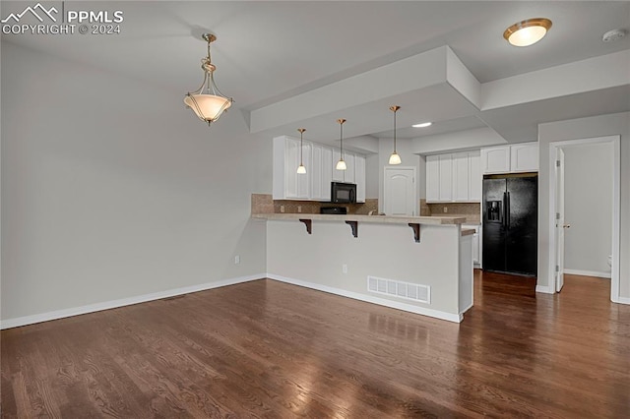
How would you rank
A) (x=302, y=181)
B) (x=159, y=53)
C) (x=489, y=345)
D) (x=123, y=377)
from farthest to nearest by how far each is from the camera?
1. (x=302, y=181)
2. (x=159, y=53)
3. (x=489, y=345)
4. (x=123, y=377)

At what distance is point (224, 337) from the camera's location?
2.84 meters

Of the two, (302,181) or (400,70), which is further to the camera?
(302,181)

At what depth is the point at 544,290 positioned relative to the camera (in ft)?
14.3

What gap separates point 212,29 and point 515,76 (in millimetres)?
3250

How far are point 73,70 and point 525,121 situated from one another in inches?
216

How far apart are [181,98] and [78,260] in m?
2.32

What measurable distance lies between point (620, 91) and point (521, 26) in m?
1.55

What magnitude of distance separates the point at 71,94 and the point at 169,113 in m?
1.03

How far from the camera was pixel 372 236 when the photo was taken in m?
3.96

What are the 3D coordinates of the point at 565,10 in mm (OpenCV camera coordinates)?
(1908, -1518, 2412)

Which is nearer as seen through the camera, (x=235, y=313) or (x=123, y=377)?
(x=123, y=377)

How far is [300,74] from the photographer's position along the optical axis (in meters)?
3.60

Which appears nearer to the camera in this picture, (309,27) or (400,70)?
(309,27)

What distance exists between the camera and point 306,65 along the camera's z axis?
3.38 metres

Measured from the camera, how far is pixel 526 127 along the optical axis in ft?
14.9

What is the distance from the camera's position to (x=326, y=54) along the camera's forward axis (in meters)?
3.14

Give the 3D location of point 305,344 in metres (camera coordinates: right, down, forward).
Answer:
(-0.08, 1.15, 2.69)

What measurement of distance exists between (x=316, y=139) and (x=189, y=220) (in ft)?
8.50

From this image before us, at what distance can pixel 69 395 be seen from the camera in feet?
6.51

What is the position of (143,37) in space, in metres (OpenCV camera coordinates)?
(-1.56, -1.56, 2.88)

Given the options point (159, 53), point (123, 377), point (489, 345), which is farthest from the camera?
point (159, 53)

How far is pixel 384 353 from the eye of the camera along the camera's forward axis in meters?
2.53
